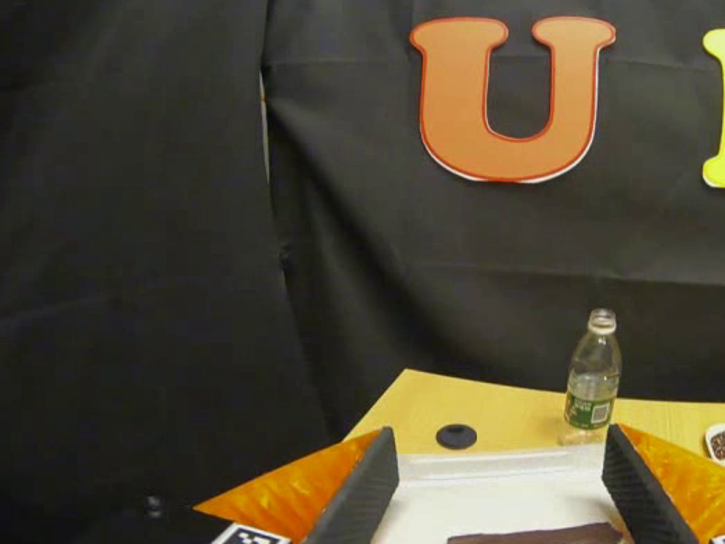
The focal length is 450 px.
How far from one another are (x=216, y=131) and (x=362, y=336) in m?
0.488

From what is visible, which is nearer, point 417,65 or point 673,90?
point 673,90

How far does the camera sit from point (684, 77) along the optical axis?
43.8cm

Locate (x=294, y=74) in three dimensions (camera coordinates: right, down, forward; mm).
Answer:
(-146, -379, 706)

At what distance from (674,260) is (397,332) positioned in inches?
19.08

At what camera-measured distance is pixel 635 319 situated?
56.9 centimetres

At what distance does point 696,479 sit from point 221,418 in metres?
0.832

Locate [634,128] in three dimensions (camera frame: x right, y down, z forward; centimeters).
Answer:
(36.0, -23.0, 49.3)

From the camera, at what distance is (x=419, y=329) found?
743 mm

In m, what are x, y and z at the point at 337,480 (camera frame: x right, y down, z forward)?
(-0.013, 0.070, 0.122)

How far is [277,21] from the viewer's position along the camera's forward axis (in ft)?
2.253

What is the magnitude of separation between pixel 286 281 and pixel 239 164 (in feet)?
0.861

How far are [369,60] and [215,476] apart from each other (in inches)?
35.62

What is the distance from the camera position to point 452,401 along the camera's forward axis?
2.092 feet

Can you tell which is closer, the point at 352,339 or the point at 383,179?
the point at 383,179

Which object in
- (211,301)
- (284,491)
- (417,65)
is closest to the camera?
(284,491)

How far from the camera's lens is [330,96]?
0.694 meters

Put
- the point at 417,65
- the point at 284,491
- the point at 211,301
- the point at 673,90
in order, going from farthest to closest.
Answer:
the point at 211,301 > the point at 417,65 > the point at 673,90 > the point at 284,491

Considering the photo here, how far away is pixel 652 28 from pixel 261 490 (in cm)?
70.7

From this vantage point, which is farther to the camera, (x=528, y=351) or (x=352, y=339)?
(x=352, y=339)

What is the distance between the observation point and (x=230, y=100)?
0.692 metres

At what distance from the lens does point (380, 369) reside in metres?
0.833

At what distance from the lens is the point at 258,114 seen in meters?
0.735
